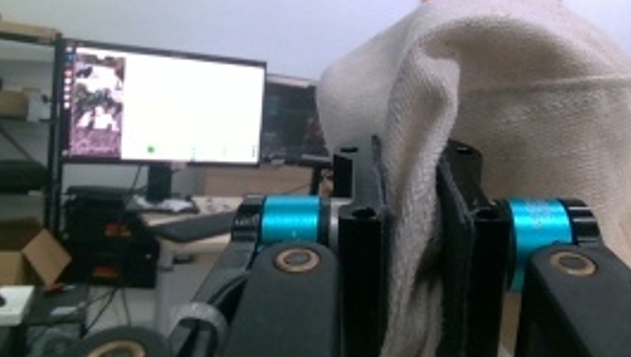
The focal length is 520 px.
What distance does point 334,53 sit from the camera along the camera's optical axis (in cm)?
319.8

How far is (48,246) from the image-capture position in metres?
2.52

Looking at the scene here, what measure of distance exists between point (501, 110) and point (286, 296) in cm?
8.9

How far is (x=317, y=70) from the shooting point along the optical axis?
3190 millimetres

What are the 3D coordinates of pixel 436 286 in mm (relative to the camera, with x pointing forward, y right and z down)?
(95, 23, 20)

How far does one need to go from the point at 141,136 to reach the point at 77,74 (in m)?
0.25

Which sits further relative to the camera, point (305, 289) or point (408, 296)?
point (408, 296)

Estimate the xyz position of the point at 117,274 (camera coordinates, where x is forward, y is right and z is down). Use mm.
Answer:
(2725, -999, 488)

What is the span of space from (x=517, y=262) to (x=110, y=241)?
2.85 meters

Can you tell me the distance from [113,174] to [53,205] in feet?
1.20

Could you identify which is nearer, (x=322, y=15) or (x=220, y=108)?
(x=220, y=108)

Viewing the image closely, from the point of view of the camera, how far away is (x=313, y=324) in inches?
2.48

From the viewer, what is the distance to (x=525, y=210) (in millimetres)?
85

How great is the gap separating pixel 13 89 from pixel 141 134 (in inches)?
63.93

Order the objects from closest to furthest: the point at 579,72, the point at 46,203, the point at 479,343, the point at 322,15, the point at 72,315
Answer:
the point at 479,343 < the point at 579,72 < the point at 72,315 < the point at 46,203 < the point at 322,15

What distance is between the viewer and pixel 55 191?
8.903 ft

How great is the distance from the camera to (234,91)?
1730mm

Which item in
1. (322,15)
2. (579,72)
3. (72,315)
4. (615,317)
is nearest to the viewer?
(615,317)

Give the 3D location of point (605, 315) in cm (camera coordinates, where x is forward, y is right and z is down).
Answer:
(6.2, 3.6, 1.7)

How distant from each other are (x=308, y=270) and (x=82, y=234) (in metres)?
2.87

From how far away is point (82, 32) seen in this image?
9.256 feet

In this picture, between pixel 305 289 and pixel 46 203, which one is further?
pixel 46 203

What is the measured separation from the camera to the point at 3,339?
138.3 centimetres
